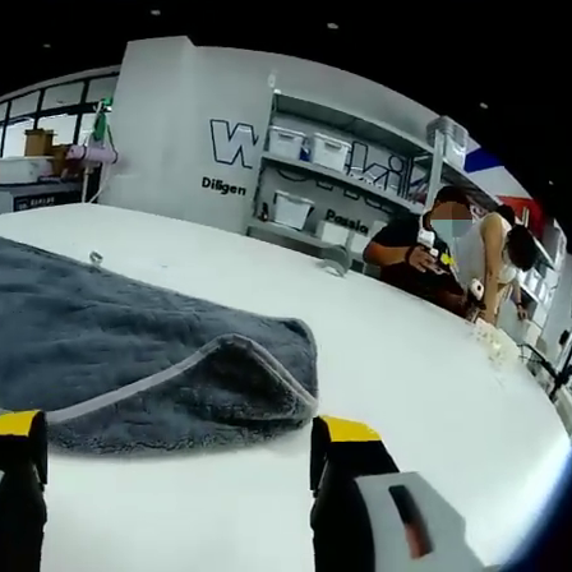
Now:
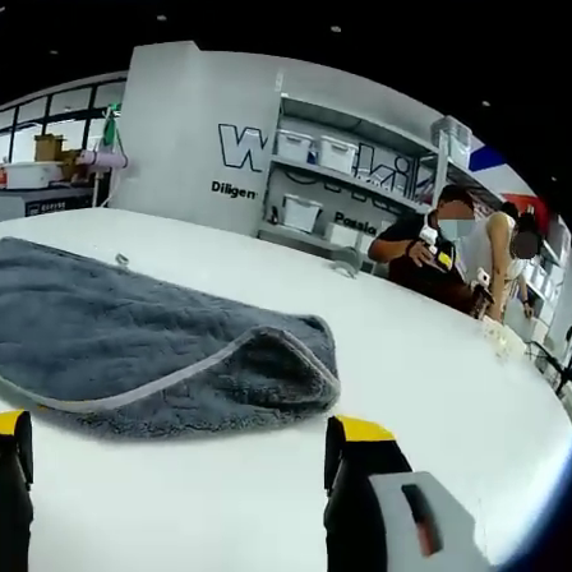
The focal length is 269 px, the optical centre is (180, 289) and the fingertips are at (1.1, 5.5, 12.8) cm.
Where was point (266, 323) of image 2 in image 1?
[238, 329]
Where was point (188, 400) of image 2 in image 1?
[143, 414]
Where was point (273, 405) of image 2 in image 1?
[240, 422]
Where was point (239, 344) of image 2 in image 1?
[205, 353]
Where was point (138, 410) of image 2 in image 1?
[87, 425]
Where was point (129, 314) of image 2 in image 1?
[93, 316]
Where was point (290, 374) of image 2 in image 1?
[258, 390]
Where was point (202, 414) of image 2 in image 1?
[157, 430]
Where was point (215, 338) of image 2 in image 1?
[183, 344]
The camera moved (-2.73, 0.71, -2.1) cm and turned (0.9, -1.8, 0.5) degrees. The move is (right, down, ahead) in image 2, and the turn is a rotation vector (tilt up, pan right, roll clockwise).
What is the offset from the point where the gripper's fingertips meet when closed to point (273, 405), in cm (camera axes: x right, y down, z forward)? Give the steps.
Match in image 1: (240, 422)
Lens distortion: too large to triangulate
Depth ≈ 20.9 cm
Right of the camera ≈ 8.1 cm
Down from the camera ≈ 10.1 cm
Offset = (right, down, depth) - fingertips = (8.1, 10.1, 20.9) - (1.1, 5.5, 12.8) = (7.0, 4.6, 8.1) cm
Between the fingers? no
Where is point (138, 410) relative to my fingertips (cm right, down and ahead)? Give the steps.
Match in image 1: (87, 425)
Lens distortion: too large to triangulate
Depth ≈ 18.7 cm
Right of the camera ≈ -3.2 cm
Down from the camera ≈ 9.2 cm
Offset = (right, down, depth) - fingertips = (-3.2, 9.2, 18.7) - (1.1, 5.5, 12.8) = (-4.3, 3.7, 5.9) cm
Between the fingers? no
